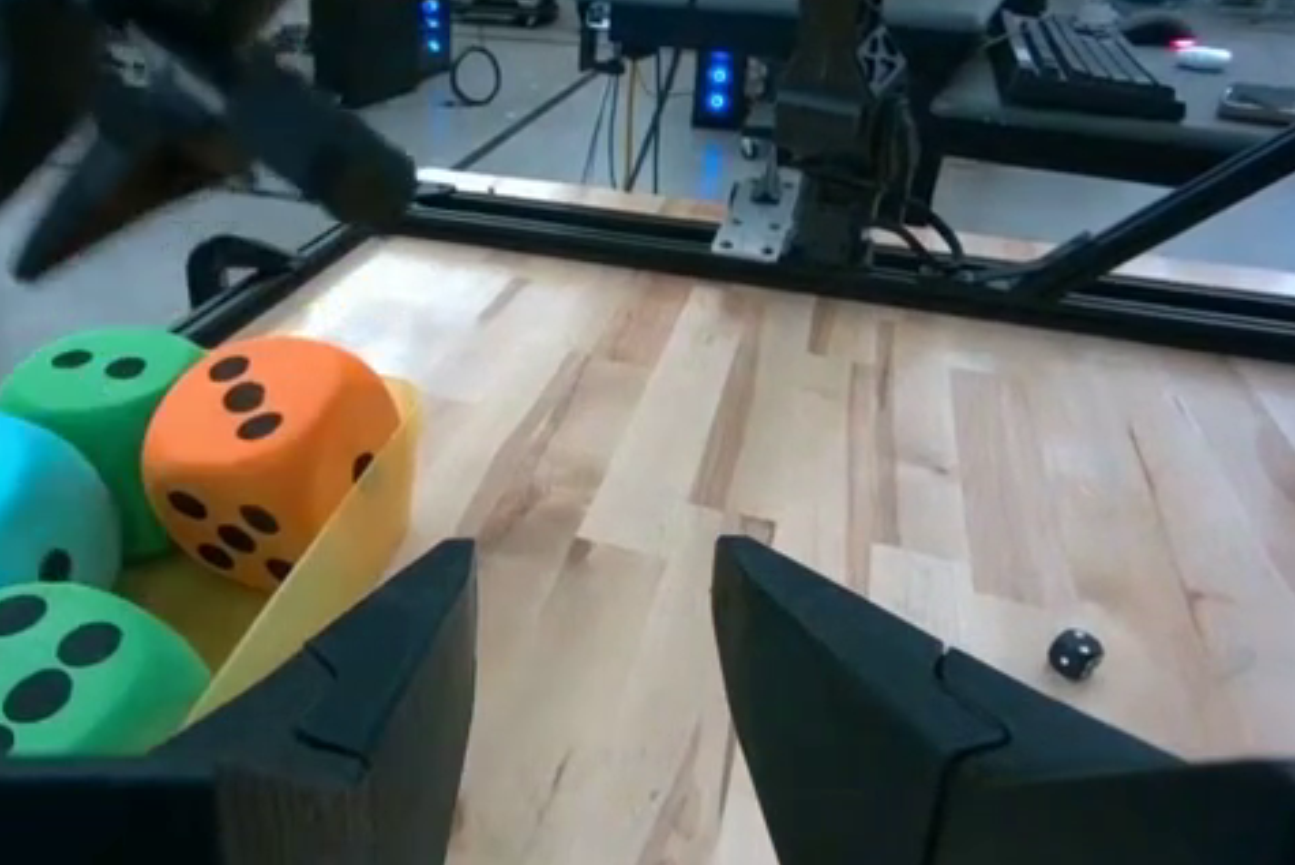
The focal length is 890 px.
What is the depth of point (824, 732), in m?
0.077
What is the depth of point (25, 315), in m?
2.627
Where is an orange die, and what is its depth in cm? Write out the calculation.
Position in the image: (276, 418)
Edge pixels: (181, 544), (329, 348)
Size in pixels = √((329 − 181)² + (544 − 348)²) = 246 px
Real size ≈ 10.0 cm
Distance from the camera = focal length × real size ÷ size in pixels = 890 × 10.0 ÷ 246 = 36.2 cm
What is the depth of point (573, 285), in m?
0.658
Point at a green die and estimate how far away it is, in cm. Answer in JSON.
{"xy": [44, 675], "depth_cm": 23.6}
